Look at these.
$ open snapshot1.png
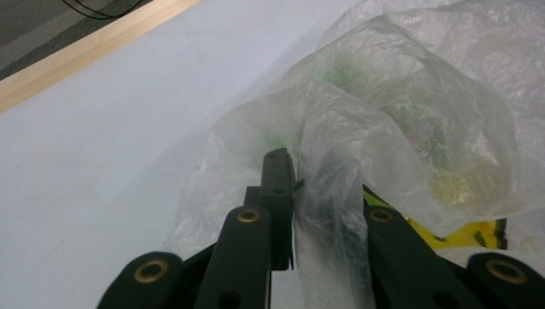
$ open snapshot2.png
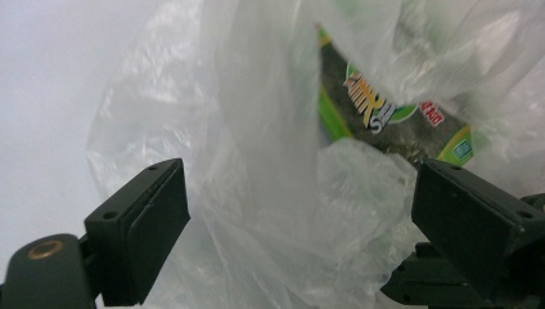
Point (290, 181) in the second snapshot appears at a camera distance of 14 cm.
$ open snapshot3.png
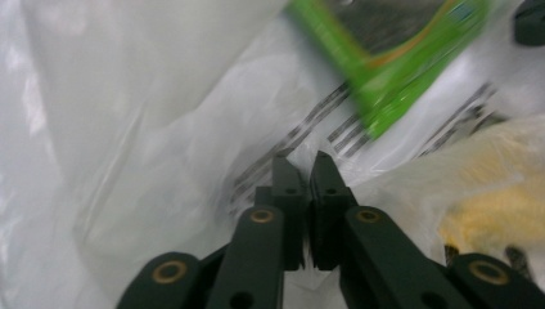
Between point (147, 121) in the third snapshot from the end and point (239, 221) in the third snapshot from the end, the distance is 20 cm.
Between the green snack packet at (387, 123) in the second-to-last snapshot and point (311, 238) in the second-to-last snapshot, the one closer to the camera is point (311, 238) in the second-to-last snapshot.
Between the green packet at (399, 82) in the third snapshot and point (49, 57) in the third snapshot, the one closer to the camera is point (49, 57) in the third snapshot.
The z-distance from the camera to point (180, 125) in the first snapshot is 24 cm.
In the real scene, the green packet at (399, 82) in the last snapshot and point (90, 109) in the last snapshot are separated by 13 cm, point to point.
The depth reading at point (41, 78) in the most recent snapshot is 10 cm.
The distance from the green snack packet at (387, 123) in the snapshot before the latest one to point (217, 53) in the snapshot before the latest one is 10 cm.
